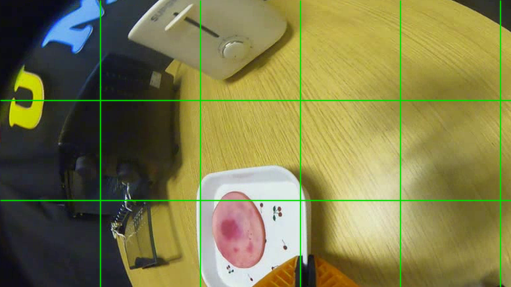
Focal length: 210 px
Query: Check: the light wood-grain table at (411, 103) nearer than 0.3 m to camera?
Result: Yes
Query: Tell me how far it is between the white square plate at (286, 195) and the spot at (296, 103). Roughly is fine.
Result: Somewhere around 0.10 m.
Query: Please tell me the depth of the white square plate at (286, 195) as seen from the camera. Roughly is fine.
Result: 0.16 m from the camera.
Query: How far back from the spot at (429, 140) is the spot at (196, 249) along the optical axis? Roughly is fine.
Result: Approximately 0.14 m.
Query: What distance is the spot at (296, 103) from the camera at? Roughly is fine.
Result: Roughly 0.19 m from the viewpoint.
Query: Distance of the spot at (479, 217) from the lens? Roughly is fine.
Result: Depth: 0.06 m.
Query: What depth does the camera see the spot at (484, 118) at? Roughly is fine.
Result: Close to 0.07 m.
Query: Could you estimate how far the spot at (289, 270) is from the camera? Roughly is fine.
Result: Depth: 0.11 m.
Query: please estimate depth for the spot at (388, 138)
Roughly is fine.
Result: 0.12 m.
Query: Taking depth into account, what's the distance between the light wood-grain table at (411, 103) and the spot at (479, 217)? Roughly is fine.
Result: I get 0.10 m.
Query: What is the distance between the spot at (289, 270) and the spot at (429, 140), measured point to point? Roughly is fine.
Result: Straight line: 0.13 m.
